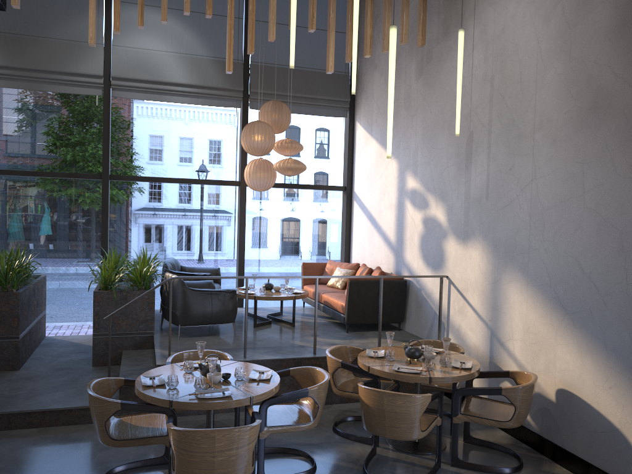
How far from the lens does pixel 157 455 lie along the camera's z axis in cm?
456

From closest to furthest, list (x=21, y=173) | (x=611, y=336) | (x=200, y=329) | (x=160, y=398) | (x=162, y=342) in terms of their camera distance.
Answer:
1. (x=160, y=398)
2. (x=611, y=336)
3. (x=162, y=342)
4. (x=200, y=329)
5. (x=21, y=173)

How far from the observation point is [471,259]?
234 inches

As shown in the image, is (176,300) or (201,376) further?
(176,300)

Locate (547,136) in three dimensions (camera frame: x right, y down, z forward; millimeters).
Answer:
(2050, -890, 4854)

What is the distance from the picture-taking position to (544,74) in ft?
16.1

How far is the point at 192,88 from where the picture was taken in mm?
8450

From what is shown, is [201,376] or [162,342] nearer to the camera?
[201,376]

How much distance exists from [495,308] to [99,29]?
22.2 ft

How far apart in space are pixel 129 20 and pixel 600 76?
664 centimetres

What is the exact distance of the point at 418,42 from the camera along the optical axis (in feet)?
21.7

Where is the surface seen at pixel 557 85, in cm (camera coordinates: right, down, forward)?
(209, -131, 475)

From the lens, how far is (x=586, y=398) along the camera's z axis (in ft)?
14.3

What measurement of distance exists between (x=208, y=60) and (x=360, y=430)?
6027 millimetres

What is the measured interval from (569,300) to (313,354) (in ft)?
8.70

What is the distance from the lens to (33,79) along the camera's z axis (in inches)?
307

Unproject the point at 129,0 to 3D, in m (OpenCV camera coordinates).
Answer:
(-2.77, -3.52, 8.16)

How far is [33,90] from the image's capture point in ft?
25.7

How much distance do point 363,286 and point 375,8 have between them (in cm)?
447

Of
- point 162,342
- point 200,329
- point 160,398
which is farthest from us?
point 200,329

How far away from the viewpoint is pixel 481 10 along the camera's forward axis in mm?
5843

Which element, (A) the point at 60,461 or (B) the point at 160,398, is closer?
(B) the point at 160,398

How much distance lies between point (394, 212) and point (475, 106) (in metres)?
2.21
